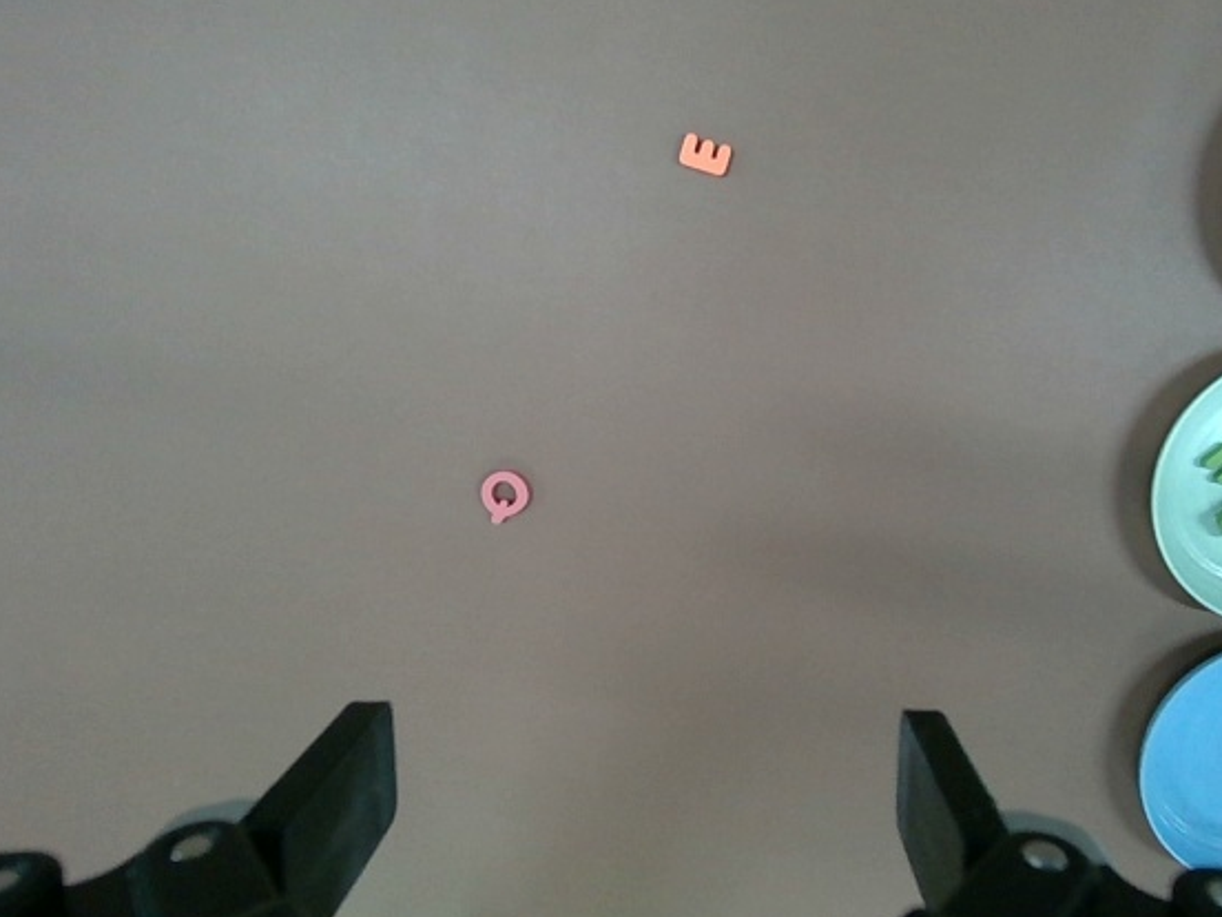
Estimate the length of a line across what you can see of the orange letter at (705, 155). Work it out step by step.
Actual size: about 3.5 cm
Edge pixels: (679, 147), (730, 164)
Size in pixels = sqrt((730 - 679)^2 + (164 - 147)^2) = 54 px
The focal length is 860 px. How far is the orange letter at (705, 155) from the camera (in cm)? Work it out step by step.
Depth = focal length * actual size / size in pixels = 860 * 3.5 / 54 = 55.7 cm
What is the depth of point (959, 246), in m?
0.584
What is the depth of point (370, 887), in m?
0.661
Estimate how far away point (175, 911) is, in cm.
9.1
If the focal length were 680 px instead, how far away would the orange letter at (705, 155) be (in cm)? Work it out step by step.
Depth = focal length * actual size / size in pixels = 680 * 3.5 / 54 = 44.1 cm
